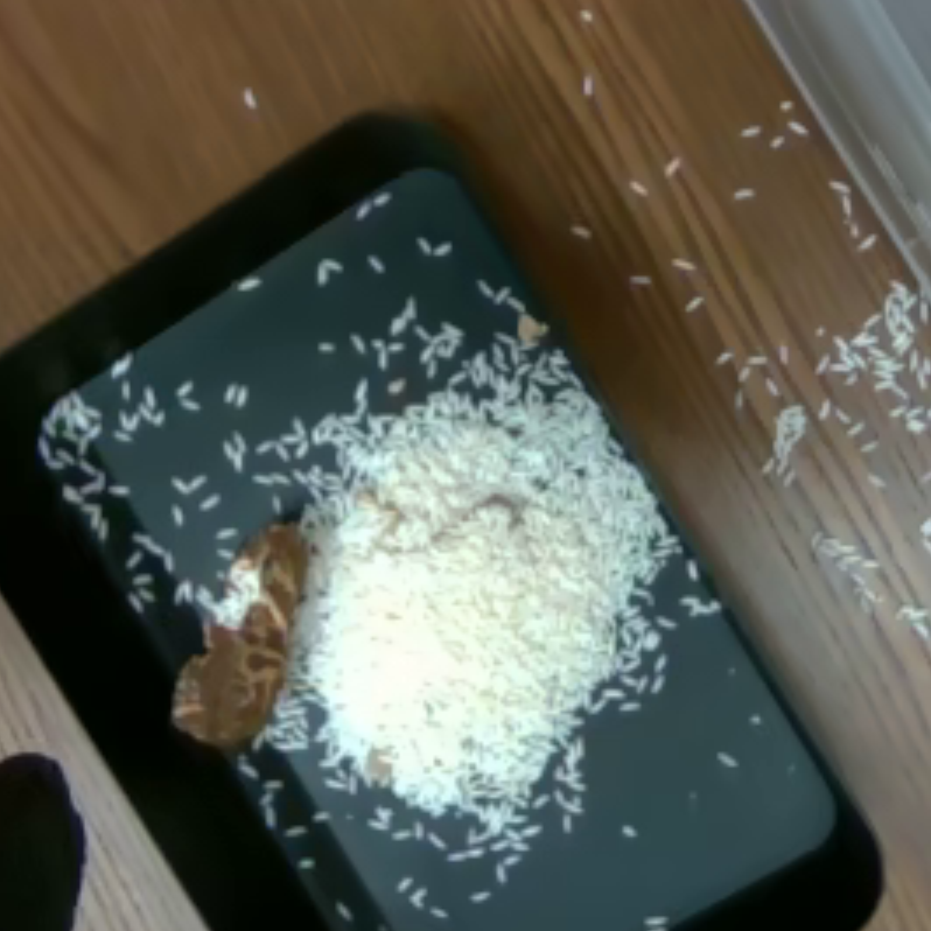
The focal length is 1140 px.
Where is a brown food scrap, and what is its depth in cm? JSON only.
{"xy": [239, 673], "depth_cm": 34.8}
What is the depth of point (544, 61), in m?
0.349
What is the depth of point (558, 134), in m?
0.350
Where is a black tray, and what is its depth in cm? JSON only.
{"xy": [743, 859], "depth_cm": 36.0}
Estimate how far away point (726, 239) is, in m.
0.348
